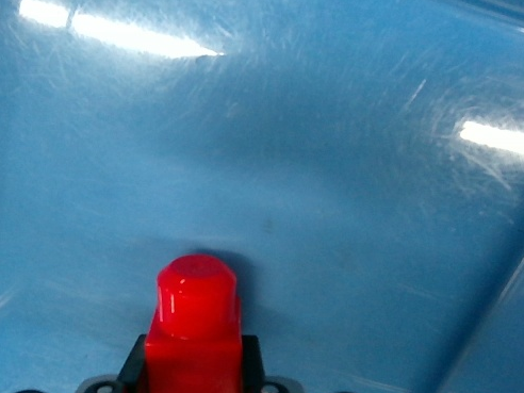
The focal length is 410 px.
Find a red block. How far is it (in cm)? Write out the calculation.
Location: (194, 350)
Edges: (146, 345), (240, 344)
Size in pixels = sqrt((240 - 146)^2 + (345 - 344)^2) = 94 px
Physical size ≈ 3.1 cm
Depth = focal length * physical size / size in pixels = 410 * 3.1 / 94 = 13.5 cm
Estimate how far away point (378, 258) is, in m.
0.151
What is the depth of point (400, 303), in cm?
15.6
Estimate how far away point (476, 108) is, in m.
0.132
